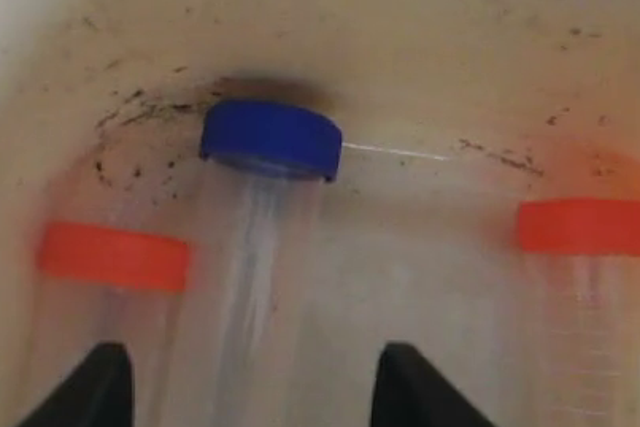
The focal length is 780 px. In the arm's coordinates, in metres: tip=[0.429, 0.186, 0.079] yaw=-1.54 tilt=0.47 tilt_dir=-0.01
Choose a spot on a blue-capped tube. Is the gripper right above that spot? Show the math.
Blue-capped tube: at (251, 243)
Spot straight below the gripper: (247, 354)
Error right in the image ≈ 0.001 m
Error up in the image ≈ 0.027 m
Image right, in the arm's axes = (cos(yaw), sin(yaw)) = (cos(-1.54), sin(-1.54)) = (0.031, -1.000)
Image up, in the arm's axes = (-sin(yaw), cos(yaw)) = (1.000, 0.031)
Move = error right · image right + error up · image up = 0.001 · (0.031, -1.000) + 0.027 · (1.000, 0.031) = (0.027, 0.000) m
Target = tip + move = (0.429, 0.186) + (0.027, 0.000) = (0.456, 0.186) m
Distance to move = √(0.027² + 0.000²) = 0.027 m
Lined up (within 0.02 m)? 0.027 ≥ 0.02, so no
